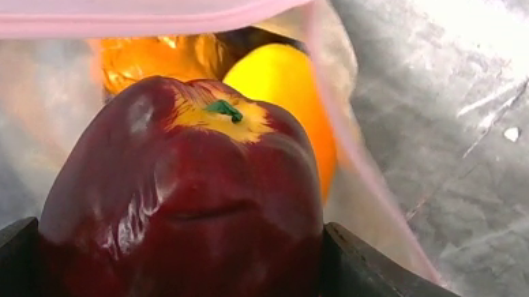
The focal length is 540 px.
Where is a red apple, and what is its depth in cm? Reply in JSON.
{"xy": [177, 286], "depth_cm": 10.5}
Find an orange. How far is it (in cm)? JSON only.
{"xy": [274, 74], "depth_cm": 21.9}
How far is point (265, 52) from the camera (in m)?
0.227
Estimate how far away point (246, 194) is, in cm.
10.7
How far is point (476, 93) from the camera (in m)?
0.231
